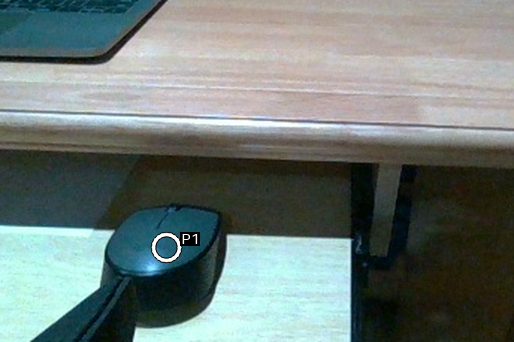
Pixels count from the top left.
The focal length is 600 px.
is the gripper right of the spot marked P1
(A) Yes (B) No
(A)
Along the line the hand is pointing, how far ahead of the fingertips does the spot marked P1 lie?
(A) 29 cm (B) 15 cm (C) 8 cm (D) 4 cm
(B)
